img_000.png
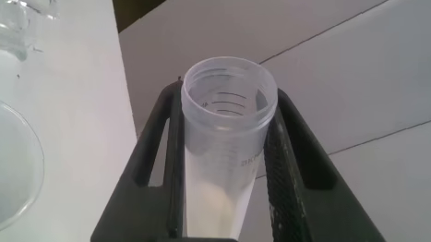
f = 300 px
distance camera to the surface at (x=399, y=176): 32 inches.
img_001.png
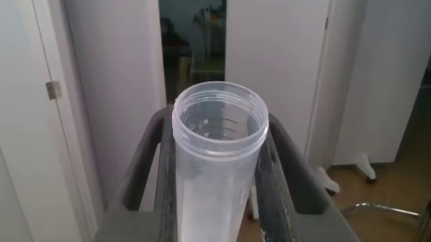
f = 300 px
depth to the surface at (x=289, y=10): 46 inches.
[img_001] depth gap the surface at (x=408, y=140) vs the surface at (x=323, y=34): 38 inches.
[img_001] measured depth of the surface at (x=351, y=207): 60 inches.
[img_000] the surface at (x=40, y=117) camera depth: 12 inches.
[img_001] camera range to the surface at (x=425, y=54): 62 inches.
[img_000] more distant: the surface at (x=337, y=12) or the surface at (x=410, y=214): The surface at (x=337, y=12).
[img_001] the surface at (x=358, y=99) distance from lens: 66 inches.
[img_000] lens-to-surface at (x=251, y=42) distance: 44 inches.
